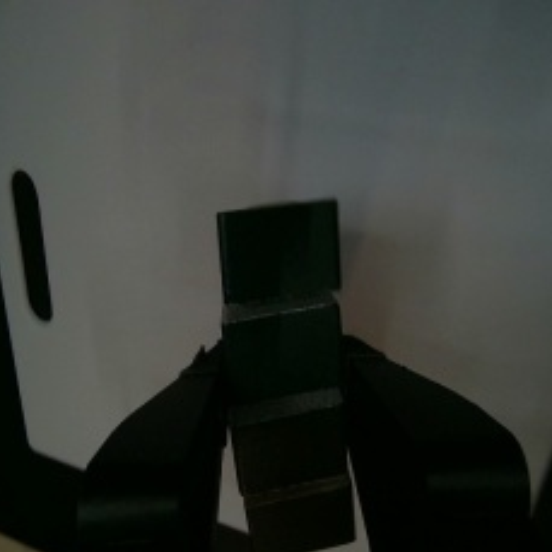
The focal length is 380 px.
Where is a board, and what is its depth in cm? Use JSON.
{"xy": [432, 172], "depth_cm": 17.7}
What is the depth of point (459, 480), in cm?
7.0
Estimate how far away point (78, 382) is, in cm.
28.4
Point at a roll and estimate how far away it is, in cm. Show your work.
Position in the image: (285, 365)
Edge pixels: (225, 357), (338, 342)
Size in the image = sqrt((338 - 225)^2 + (357 - 342)^2) = 114 px
Actual size ≈ 3.4 cm
Depth = focal length * actual size / size in the image = 380 * 3.4 / 114 = 11.3 cm
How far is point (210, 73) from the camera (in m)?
0.194
